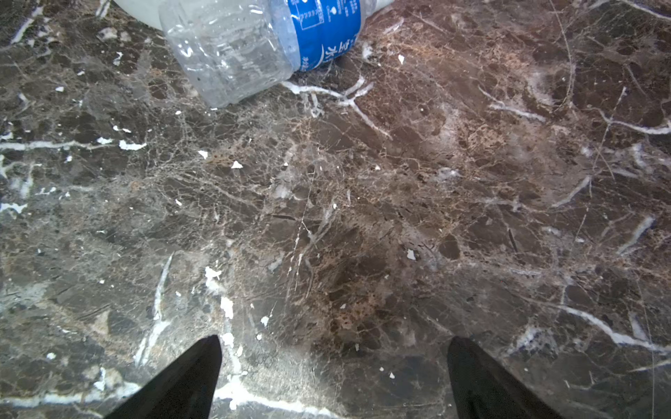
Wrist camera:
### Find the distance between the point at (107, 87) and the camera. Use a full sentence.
The range from the camera to the point at (107, 87) is 195 mm.

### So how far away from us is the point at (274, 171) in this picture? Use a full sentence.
In camera coordinates, the point at (274, 171) has a depth of 185 mm.

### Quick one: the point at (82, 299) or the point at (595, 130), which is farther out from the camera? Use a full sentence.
Between the point at (595, 130) and the point at (82, 299), the more distant from the lens is the point at (595, 130).

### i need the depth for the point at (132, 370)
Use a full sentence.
The camera is separated from the point at (132, 370) by 160 mm.

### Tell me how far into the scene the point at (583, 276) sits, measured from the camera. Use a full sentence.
The scene depth at the point at (583, 276) is 176 mm.

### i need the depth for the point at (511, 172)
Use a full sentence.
Measured from the camera, the point at (511, 172) is 189 mm away.

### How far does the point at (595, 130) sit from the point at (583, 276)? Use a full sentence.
A string stretched from the point at (583, 276) to the point at (595, 130) would measure 115 mm.

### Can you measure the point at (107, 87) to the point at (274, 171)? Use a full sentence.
From the point at (107, 87) to the point at (274, 171) it is 156 mm.

